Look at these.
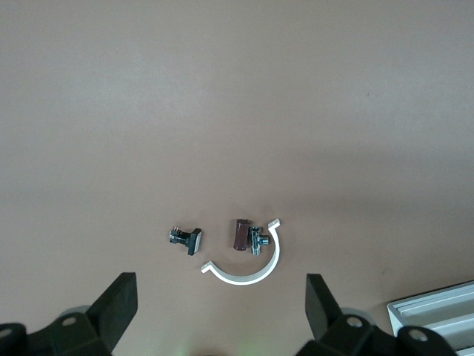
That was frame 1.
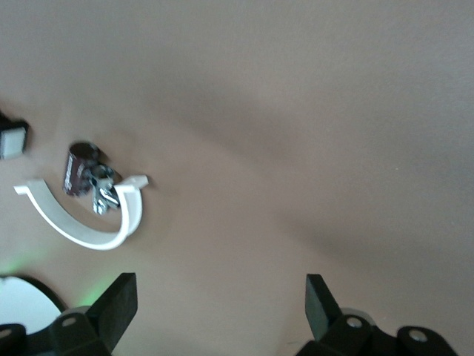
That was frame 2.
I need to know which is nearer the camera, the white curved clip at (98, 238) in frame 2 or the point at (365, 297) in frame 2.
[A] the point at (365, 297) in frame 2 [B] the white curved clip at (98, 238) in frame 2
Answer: A
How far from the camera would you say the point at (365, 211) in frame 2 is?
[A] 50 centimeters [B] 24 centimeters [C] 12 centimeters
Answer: B
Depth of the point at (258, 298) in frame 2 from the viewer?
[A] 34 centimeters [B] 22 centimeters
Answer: A
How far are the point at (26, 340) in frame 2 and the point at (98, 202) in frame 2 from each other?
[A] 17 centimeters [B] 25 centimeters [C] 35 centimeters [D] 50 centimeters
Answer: B
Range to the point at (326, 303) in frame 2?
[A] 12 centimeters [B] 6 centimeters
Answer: A
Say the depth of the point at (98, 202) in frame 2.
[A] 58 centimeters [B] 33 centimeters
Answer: B
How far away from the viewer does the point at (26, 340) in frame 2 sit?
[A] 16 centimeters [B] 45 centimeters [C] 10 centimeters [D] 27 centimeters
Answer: C
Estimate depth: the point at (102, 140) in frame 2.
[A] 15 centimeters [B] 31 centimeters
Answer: B
